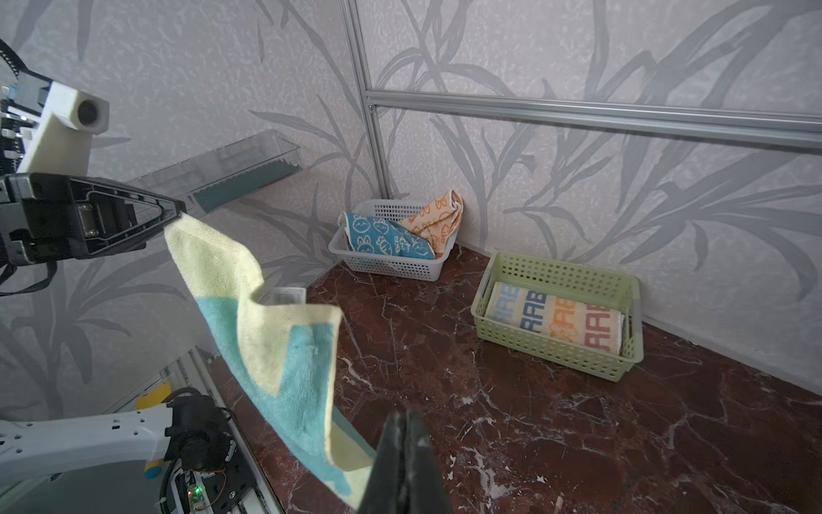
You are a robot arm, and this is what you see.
1. The blue bunny towel at column 378, row 236: which way does the green basket at column 586, row 284 have to move to get there, right or left?
left
2. Where the white basket at column 392, row 209 is the reference, is the green basket at column 586, row 284 right or left of it in the photo?
right
3. Which way does the white basket at column 392, row 209 need to move relative to the camera to reach the fabric at column 580, row 324, farther or closer?
closer
4. Is the width of the blue bunny towel at column 378, row 236 smaller than 0.19 meters? (Y/N)
Y
5. Keeping the fabric at column 580, row 324 where it is, which way must the blue bunny towel at column 378, row 236 be moved to reach it, right or left?
right
6. In the picture, does the path from the white basket at column 392, row 209 to the fabric at column 580, row 324 go down or up?
down
